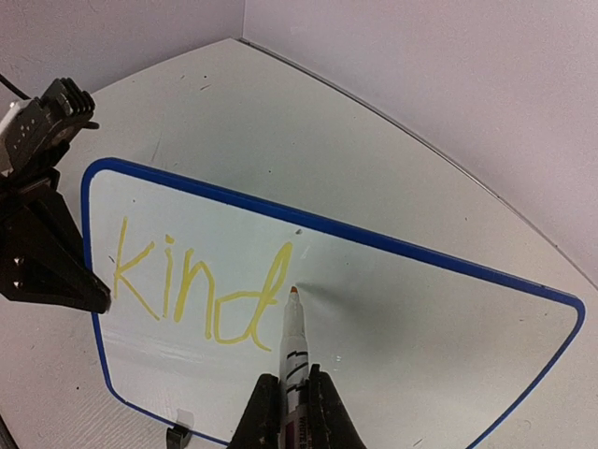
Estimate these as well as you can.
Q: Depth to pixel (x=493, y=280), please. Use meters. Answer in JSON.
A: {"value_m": 0.130}
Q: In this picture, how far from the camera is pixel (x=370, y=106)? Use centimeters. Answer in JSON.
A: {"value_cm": 60.1}
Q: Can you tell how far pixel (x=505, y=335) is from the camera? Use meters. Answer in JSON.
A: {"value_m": 0.140}
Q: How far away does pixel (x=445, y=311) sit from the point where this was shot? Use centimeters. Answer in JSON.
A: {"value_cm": 13.9}
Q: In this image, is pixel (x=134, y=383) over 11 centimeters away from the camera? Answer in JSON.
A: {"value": true}
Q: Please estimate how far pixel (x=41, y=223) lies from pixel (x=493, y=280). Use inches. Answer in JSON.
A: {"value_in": 9.5}
